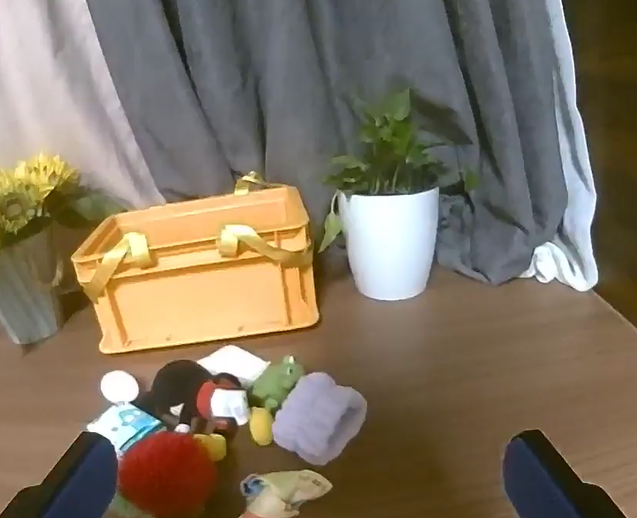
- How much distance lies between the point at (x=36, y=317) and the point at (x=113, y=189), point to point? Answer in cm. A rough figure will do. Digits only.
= 24
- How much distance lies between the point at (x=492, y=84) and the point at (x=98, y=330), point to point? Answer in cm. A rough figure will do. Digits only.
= 64
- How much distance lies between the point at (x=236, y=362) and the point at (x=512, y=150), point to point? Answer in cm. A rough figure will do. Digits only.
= 44
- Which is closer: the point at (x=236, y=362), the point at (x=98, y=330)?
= point at (x=236, y=362)
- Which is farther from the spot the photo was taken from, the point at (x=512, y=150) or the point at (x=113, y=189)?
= point at (x=113, y=189)
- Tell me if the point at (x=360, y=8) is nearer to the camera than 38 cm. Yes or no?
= No
